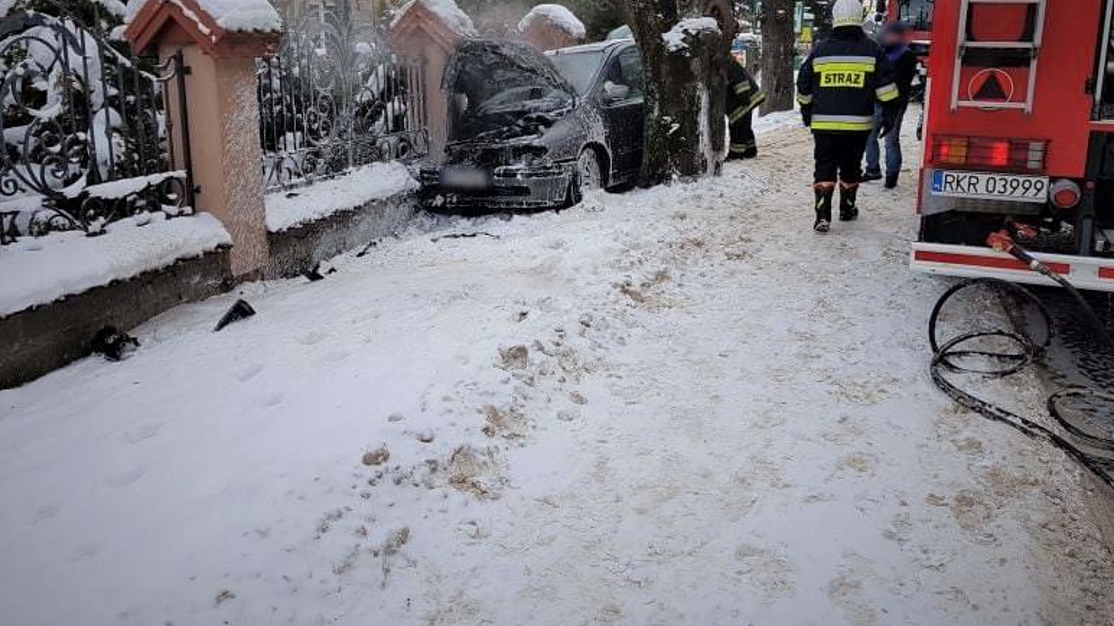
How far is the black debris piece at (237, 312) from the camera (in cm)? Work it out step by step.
Endpoints: (213, 330), (256, 312)
Actual size: about 28.0 cm
Size in pixels = sqrt((256 - 213)^2 + (330 - 312)^2) = 47 px
Focal length: about 780 px
Distance from the camera = focal length * actual size / size in pixels = 780 * 28.0 / 47 = 464.7 cm
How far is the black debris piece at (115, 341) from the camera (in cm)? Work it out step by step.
Endpoints: (97, 331), (135, 350)
Actual size: about 23.2 cm
Size in pixels = sqrt((135 - 97)^2 + (350 - 331)^2) = 42 px
Distance from the camera = focal length * actual size / size in pixels = 780 * 23.2 / 42 = 430.9 cm
